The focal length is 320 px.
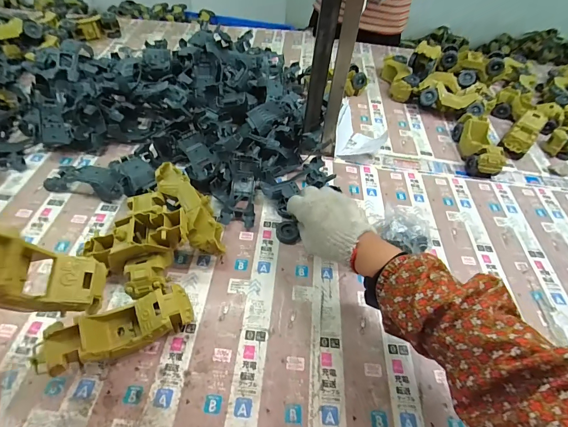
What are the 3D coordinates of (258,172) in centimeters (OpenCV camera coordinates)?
(-4.8, -7.6, 59.3)

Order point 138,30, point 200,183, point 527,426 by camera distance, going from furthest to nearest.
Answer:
1. point 138,30
2. point 200,183
3. point 527,426

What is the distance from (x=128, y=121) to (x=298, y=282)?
19.97 inches

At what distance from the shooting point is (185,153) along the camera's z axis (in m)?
0.64

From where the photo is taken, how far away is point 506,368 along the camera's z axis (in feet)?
0.87

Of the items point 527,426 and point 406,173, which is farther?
point 406,173

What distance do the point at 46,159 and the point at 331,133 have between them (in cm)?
56.8

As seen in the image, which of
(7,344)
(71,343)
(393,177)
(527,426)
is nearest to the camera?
(527,426)

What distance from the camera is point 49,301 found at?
0.30 meters

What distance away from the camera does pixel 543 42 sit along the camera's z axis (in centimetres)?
161.7

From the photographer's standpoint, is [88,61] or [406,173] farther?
[88,61]

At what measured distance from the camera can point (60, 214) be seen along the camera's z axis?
0.55 m

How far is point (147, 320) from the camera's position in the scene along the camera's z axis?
39.8 cm

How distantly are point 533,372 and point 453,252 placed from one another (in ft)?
1.01

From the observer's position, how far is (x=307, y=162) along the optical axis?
62.1 cm

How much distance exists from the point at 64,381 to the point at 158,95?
52.9 cm

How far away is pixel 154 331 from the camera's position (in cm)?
38.9

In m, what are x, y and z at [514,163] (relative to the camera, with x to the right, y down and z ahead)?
(0.510, -0.111, 0.707)

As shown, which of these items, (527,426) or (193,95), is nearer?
(527,426)

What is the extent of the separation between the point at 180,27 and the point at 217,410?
1.09m

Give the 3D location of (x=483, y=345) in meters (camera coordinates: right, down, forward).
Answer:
(0.177, 0.116, 0.282)

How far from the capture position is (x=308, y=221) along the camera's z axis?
44.5cm

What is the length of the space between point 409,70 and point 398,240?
1.878 ft
